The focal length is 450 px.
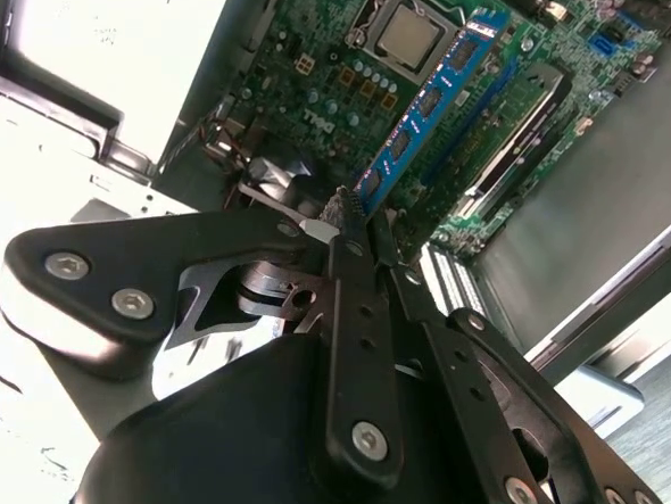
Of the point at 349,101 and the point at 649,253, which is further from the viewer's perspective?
the point at 349,101

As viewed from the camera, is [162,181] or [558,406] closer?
[558,406]

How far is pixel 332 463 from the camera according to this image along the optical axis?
0.204 ft

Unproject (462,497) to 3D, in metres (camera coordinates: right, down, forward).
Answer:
(0.020, 0.039, 0.071)

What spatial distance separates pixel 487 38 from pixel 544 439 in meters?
0.117

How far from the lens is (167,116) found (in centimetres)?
20.7

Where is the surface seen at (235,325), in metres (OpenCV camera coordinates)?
(-0.025, 0.018, 0.111)

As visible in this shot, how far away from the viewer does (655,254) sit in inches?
9.16

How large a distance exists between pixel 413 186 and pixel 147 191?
0.741 feet

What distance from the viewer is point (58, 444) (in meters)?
0.072

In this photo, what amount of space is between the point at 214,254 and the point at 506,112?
26.0 centimetres

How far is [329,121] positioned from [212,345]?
269 millimetres

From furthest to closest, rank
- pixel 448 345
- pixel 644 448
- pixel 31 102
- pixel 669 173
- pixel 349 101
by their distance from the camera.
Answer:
pixel 644 448 > pixel 349 101 > pixel 669 173 > pixel 31 102 > pixel 448 345

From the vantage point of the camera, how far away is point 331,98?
33.8cm

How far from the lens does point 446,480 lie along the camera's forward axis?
74mm

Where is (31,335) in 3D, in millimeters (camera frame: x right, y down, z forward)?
(-50, 14, 71)

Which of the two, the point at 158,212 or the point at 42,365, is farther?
the point at 158,212

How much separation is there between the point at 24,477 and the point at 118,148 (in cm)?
225.6

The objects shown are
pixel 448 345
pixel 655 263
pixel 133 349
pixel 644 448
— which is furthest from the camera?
pixel 644 448

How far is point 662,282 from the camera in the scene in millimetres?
235

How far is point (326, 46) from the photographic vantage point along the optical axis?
0.320m

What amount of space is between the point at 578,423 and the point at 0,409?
118mm

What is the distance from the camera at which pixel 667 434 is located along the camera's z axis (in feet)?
6.015
